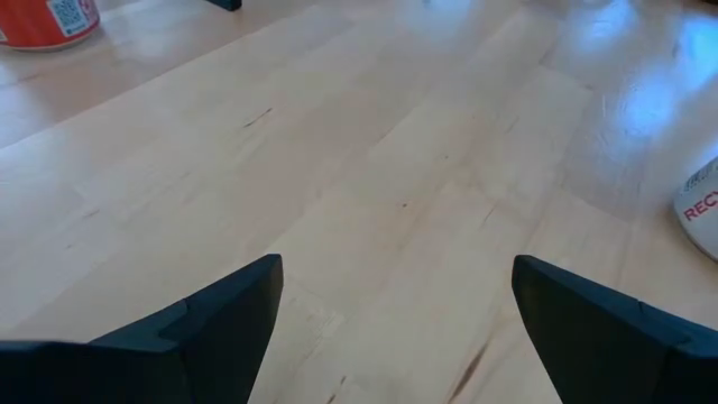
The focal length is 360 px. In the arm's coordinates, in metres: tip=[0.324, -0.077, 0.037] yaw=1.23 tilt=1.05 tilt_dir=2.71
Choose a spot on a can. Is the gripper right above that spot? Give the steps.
Can: pixel (43, 24)
Going straight down, the gripper lands at: (369, 327)
Error right in the image: about -0.194 m
Error up in the image: about 0.160 m
Image right, in the arm's axes = (cos(yaw), sin(yaw)) = (cos(1.23), sin(1.23)) = (0.334, 0.942)
Image up, in the arm's axes = (-sin(yaw), cos(yaw)) = (-0.942, 0.334)
Move = error right * image right + error up * image up = -0.194 * (0.334, 0.942) + 0.160 * (-0.942, 0.334) = (-0.216, -0.129) m
New position = tip + move = (0.324, -0.077) + (-0.216, -0.129) = (0.108, -0.206) m
Length of the move = sqrt((-0.216)^2 + (-0.129)^2) = 0.252 m
Lined up (within 0.02 m)? 0.252 >= 0.02, so no
